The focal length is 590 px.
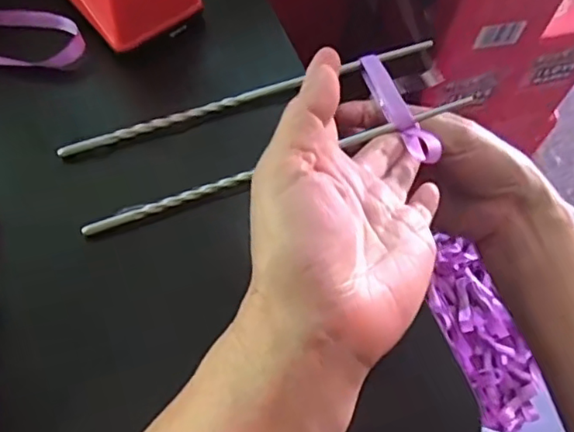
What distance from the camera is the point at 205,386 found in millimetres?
209

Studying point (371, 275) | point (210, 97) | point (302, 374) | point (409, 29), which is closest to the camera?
point (302, 374)

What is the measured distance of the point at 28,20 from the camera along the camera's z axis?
35.2 cm

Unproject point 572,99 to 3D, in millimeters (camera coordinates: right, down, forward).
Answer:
(660, -270, 1357)

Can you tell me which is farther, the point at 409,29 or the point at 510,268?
the point at 409,29

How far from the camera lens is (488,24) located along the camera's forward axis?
0.532 m

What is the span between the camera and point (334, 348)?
21.3 centimetres

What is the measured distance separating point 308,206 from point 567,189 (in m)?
1.147

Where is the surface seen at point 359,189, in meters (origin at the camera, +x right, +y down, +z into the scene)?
(0.032, -0.012, 0.259)

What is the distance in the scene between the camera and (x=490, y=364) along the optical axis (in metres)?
0.645

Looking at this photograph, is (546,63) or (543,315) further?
(546,63)

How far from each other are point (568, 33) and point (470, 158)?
33.7cm

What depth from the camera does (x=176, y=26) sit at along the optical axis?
0.352 m

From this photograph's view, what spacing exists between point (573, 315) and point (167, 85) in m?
0.294

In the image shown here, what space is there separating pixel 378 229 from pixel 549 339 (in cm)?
17.8

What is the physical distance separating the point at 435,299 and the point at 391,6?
0.323m

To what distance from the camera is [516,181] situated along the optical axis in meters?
0.362

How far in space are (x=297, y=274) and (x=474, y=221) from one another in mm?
204

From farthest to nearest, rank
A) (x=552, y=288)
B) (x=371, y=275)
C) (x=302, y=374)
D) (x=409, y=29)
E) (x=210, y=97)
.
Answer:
(x=409, y=29) > (x=210, y=97) > (x=552, y=288) > (x=371, y=275) > (x=302, y=374)

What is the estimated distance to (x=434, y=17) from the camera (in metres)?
0.540

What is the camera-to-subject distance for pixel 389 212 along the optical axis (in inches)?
10.17

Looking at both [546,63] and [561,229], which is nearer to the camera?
[561,229]

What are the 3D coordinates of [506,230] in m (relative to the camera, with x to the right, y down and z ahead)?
(0.138, 0.009, 0.369)
